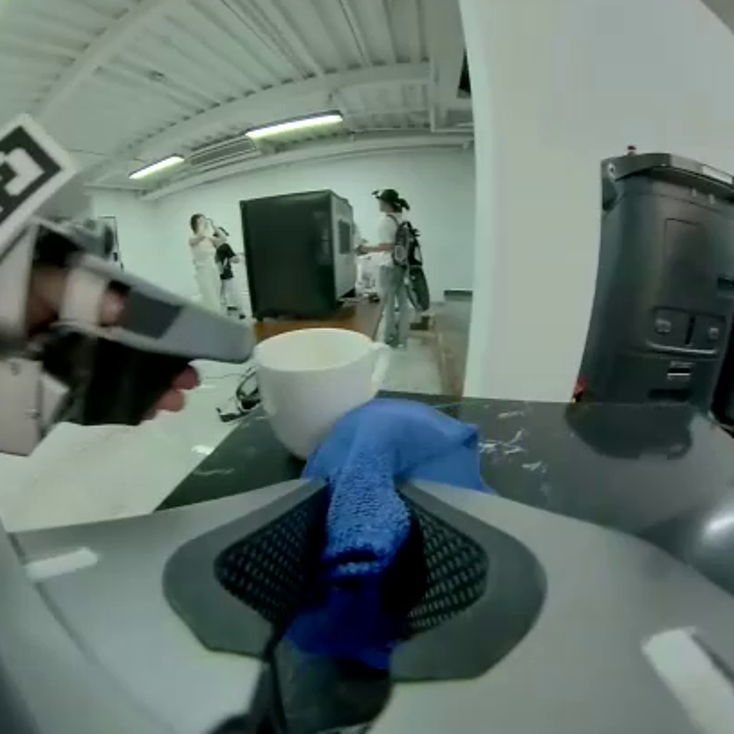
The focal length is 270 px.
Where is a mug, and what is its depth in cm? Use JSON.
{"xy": [311, 376], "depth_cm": 14.8}
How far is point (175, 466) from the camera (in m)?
1.452
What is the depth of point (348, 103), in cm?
262.5
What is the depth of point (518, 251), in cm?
49.2
